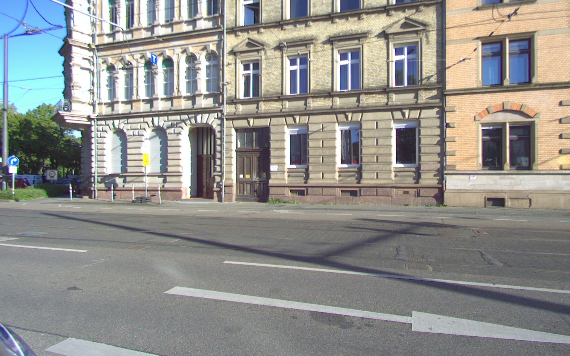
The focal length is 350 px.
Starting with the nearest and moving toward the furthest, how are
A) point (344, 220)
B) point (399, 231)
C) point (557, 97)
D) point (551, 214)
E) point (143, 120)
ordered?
point (399, 231) < point (344, 220) < point (551, 214) < point (557, 97) < point (143, 120)

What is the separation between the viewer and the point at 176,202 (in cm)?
1945

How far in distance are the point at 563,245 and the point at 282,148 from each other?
12.5 meters

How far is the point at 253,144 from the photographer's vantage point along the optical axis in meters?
18.6

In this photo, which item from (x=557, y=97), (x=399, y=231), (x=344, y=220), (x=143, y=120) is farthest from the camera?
(x=143, y=120)

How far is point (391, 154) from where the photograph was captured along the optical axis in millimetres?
16044

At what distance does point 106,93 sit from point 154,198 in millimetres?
7496

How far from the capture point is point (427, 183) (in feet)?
50.9

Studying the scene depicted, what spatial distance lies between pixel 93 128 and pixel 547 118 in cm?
2379

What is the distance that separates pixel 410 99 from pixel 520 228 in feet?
26.3

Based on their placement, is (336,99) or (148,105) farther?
(148,105)

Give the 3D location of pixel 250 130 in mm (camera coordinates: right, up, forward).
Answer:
(-2004, 2724, 20635)

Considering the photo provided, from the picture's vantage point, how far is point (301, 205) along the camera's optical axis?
666 inches

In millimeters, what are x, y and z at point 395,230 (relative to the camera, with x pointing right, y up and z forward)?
(2940, -1369, 9216)

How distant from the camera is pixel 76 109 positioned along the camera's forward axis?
21264mm

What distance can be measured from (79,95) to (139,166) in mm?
5938

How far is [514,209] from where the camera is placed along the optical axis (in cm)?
1399

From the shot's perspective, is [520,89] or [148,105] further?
[148,105]

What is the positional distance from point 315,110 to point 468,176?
295 inches

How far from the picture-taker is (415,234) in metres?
8.75

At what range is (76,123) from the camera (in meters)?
21.3

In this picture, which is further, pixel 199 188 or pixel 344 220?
pixel 199 188

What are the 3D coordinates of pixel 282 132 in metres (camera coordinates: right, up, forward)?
(-0.11, 2.27, 17.74)
